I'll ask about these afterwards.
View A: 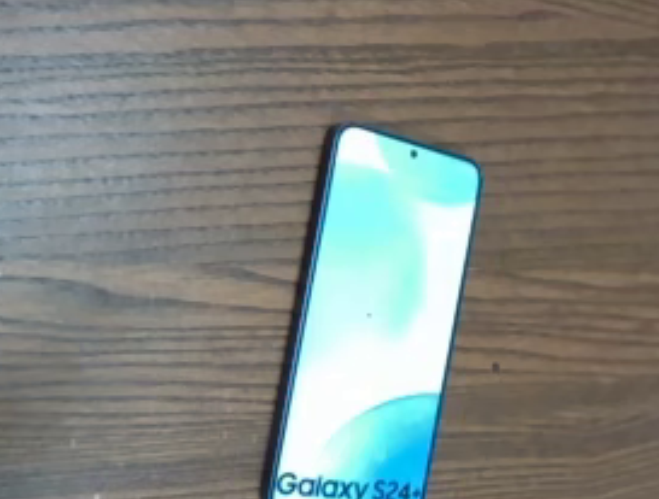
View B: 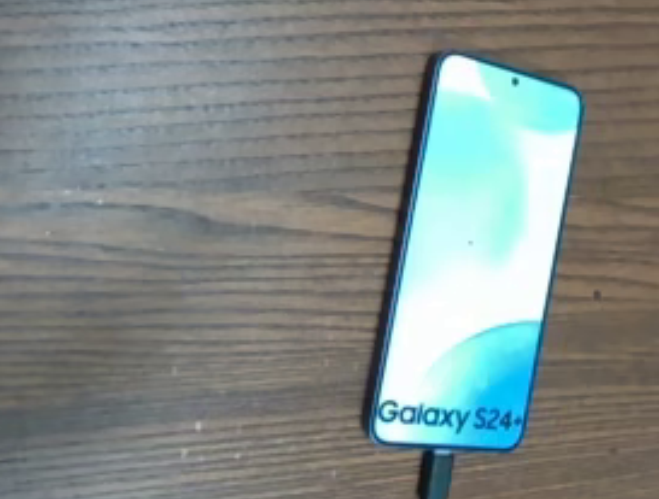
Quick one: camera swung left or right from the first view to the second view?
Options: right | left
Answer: left
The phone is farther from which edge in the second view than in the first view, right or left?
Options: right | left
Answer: left
